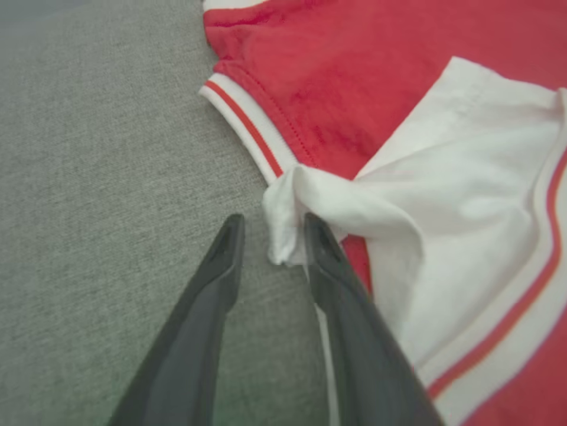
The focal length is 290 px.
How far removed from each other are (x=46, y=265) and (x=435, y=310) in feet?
0.449

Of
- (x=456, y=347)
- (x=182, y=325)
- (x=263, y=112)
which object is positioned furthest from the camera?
(x=263, y=112)

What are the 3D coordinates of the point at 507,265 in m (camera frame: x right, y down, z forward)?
(0.074, 0.017, 0.098)

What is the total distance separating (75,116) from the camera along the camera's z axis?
13.0 centimetres

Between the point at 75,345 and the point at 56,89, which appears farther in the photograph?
the point at 56,89

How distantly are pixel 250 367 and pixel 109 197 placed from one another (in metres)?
0.085

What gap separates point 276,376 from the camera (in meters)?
0.090

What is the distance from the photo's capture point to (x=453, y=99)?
12.3cm

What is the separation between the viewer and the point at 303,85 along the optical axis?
0.413 ft

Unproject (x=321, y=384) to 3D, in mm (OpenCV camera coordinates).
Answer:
(12, 52, 90)

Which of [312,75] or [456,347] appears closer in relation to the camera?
[456,347]

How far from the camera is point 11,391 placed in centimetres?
8.5

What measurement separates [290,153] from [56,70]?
14.5cm

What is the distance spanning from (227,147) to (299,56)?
5.8cm

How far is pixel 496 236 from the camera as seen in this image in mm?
101

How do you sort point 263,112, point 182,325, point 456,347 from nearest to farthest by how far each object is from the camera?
point 182,325 → point 456,347 → point 263,112

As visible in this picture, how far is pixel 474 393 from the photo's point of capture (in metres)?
0.085

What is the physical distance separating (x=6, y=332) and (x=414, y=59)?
8.16 inches

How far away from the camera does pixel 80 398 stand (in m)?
0.086

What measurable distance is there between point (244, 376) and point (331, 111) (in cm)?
10.6

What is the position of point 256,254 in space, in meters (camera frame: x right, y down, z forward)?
(-0.010, 0.015, 0.104)

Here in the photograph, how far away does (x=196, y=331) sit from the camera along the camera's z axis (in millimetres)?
64

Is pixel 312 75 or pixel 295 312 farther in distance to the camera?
pixel 312 75
